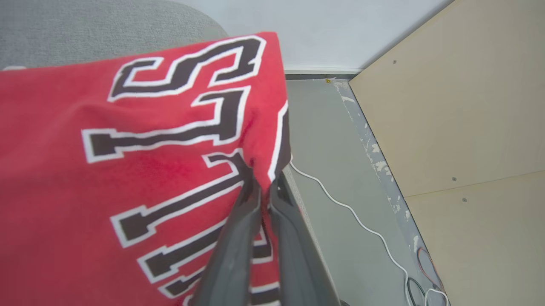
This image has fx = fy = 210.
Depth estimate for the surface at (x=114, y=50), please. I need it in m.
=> around 0.194 m
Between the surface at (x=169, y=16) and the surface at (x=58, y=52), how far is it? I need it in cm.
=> around 13.1 cm
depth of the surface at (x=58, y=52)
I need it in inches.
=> around 6.6 in
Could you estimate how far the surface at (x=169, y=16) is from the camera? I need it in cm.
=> around 24.7 cm
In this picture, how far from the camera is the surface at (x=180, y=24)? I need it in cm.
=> around 25.2 cm
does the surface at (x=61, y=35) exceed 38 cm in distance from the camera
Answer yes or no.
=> no
